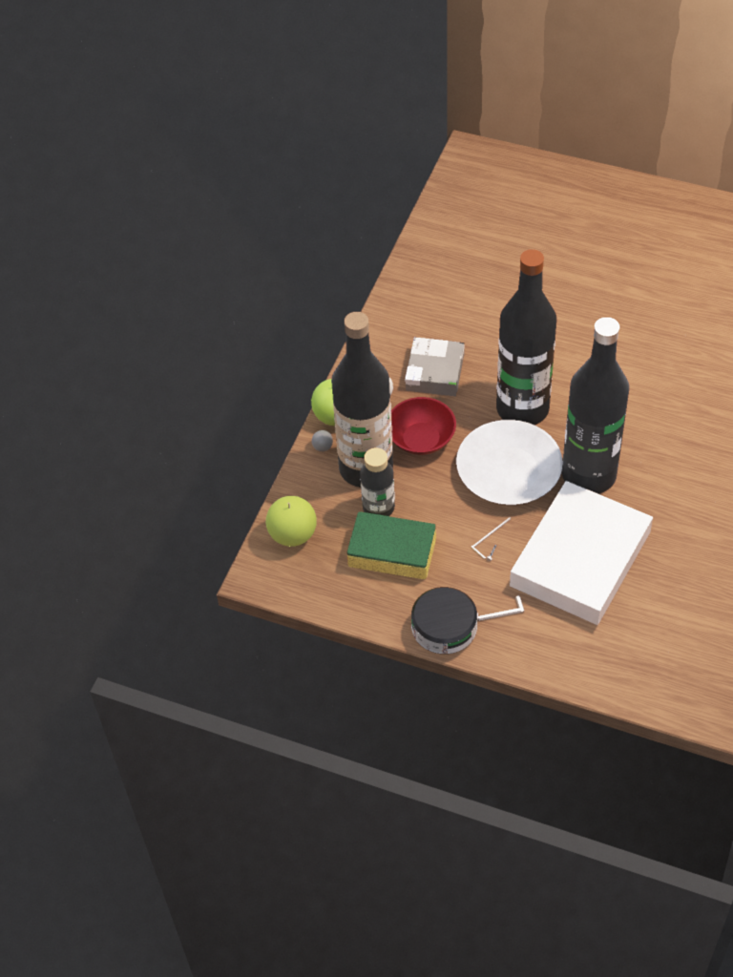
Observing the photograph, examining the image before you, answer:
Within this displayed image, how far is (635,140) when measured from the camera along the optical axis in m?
2.53

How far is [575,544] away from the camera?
6.957 ft

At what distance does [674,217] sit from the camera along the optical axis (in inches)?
99.14

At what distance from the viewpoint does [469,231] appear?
8.259 ft

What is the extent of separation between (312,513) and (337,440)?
0.359ft

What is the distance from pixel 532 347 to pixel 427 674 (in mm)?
1130

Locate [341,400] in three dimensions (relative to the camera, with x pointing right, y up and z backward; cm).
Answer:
(-3.3, 11.4, -209.3)

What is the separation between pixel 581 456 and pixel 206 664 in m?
1.24

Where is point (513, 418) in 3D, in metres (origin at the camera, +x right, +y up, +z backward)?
(0.206, 0.099, -2.275)

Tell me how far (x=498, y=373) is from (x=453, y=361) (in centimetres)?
10.9

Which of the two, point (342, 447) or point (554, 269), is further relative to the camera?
point (554, 269)

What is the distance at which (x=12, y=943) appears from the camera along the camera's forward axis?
9.336 feet

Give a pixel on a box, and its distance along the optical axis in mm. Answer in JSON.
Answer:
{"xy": [434, 366], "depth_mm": 2321}

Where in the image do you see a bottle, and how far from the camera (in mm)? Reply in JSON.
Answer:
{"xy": [596, 414], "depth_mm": 2070}

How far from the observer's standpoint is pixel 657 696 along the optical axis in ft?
6.64

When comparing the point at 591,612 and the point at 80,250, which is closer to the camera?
the point at 591,612

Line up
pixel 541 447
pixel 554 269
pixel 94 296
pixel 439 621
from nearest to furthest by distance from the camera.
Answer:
1. pixel 439 621
2. pixel 541 447
3. pixel 554 269
4. pixel 94 296

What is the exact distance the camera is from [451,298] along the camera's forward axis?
95.90 inches

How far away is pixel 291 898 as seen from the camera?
212.8 centimetres
